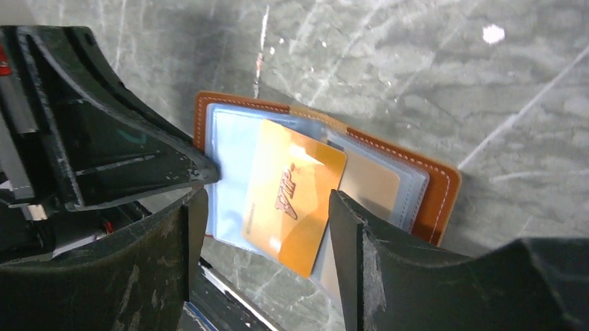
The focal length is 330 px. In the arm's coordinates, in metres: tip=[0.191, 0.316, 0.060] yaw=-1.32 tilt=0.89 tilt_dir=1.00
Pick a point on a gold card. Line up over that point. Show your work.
Gold card: at (297, 164)
Going straight down, the gripper lands at: (311, 179)
Offset right in the picture ≈ -0.010 m
Offset up in the picture ≈ 0.007 m
Picture right, in the arm's axes = (cos(yaw), sin(yaw)) = (cos(-1.32), sin(-1.32)) = (0.248, -0.969)
Picture up, in the arm's axes = (-sin(yaw), cos(yaw)) = (0.969, 0.248)
Move = offset right · picture right + offset up · picture up = -0.010 · (0.248, -0.969) + 0.007 · (0.969, 0.248) = (0.004, 0.011) m
Target = tip + move = (0.191, 0.316) + (0.004, 0.011) = (0.195, 0.327) m
Distance to move = √(0.004² + 0.011²) = 0.012 m
Already lined up (within 0.02 m)? 0.012 < 0.02, so yes
